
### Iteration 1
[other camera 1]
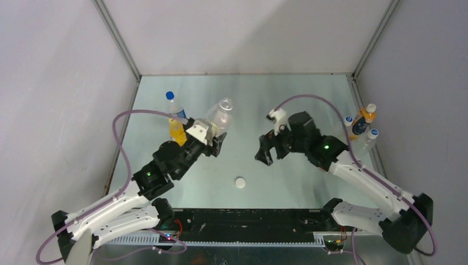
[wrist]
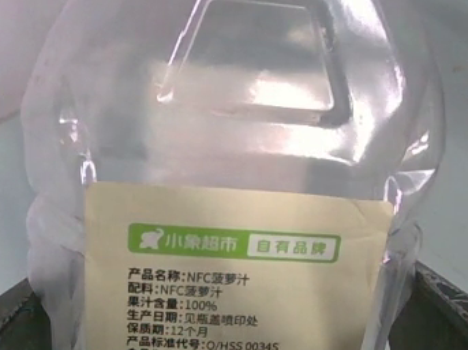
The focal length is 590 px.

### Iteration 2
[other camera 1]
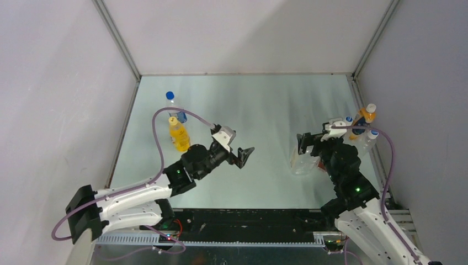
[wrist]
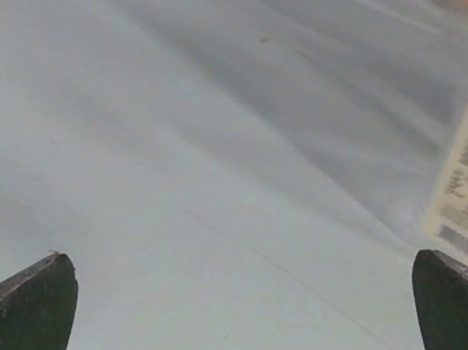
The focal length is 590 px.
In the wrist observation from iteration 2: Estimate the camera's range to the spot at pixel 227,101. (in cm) About 51.5 cm from the camera.
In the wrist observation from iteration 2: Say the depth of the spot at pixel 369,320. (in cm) 38.2 cm.
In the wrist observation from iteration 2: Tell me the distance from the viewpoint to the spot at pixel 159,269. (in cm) Depth: 40.9 cm.
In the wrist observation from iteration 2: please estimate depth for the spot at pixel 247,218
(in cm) About 43.6 cm from the camera.
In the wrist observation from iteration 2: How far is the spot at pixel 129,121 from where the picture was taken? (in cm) Around 50.0 cm.
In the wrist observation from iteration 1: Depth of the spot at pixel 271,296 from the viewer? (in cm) 11.0 cm.
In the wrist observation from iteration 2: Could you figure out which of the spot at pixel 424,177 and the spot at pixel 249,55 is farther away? The spot at pixel 249,55 is farther.
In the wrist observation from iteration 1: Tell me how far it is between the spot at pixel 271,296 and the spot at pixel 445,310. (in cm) Roughly 3.1 cm.
